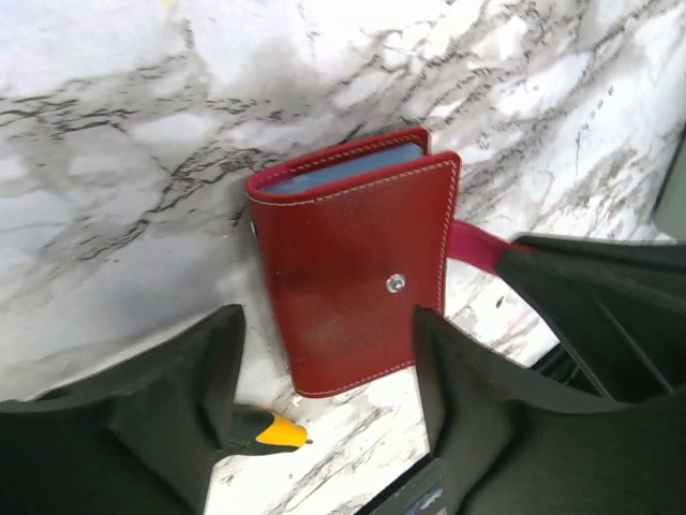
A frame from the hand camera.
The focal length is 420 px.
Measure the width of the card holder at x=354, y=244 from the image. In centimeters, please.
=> 7.2 cm.
